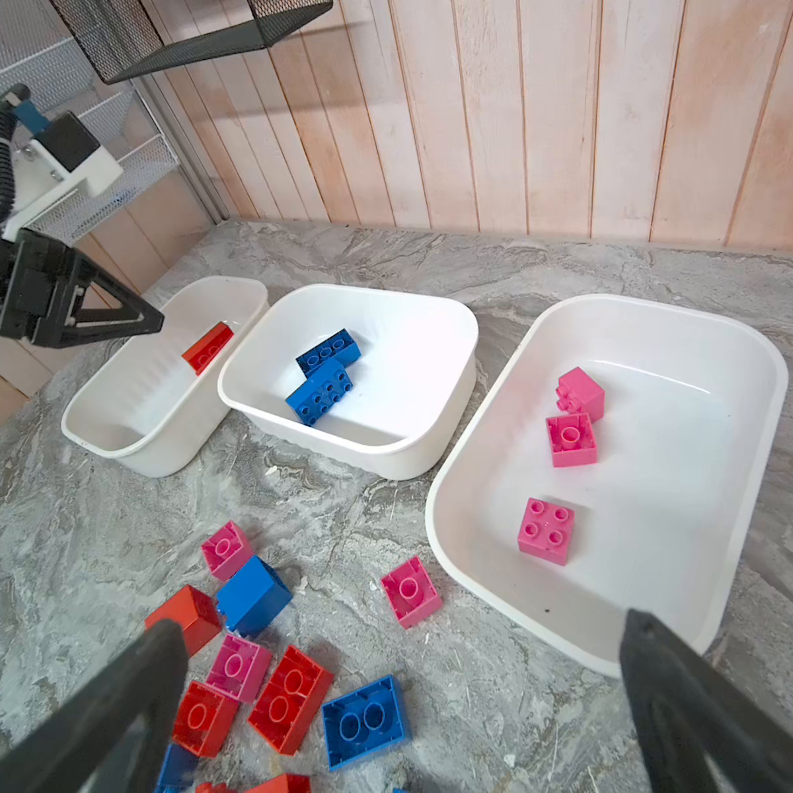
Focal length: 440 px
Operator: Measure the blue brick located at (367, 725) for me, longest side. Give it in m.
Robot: My estimate is 0.050 m.
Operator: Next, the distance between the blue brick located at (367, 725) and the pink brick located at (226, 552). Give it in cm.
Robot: I get 17.2 cm.
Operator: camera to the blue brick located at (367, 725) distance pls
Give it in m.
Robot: 0.264 m from the camera.
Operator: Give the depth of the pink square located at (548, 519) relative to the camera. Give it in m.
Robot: I'd estimate 0.308 m.
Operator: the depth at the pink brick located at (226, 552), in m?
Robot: About 0.367 m from the camera.
